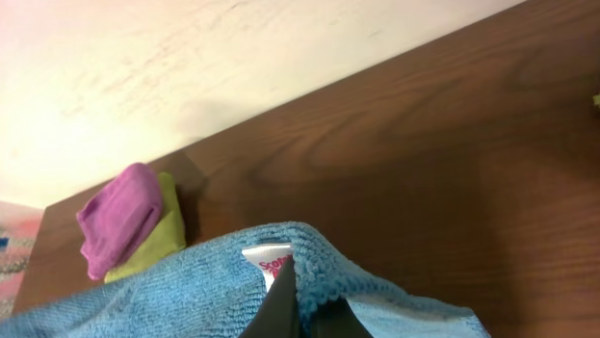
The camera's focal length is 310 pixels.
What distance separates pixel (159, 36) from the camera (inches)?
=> 15.9 in.
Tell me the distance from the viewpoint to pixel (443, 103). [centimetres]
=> 33.3 cm.
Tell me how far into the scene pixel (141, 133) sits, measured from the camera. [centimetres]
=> 59.3 cm.
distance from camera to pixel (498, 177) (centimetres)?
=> 28.1 cm.
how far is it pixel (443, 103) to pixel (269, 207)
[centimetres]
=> 24.3 cm.
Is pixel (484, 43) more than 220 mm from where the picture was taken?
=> Yes.
